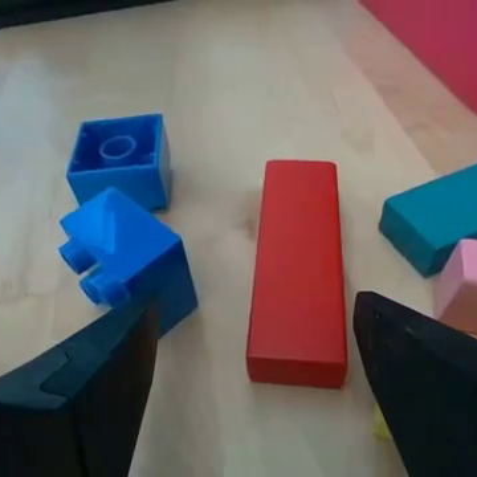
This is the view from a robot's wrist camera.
Measured across, the red bar comes to 0.9 inches.
From where the picture was taken, the red bar is about 4.7 inches away.
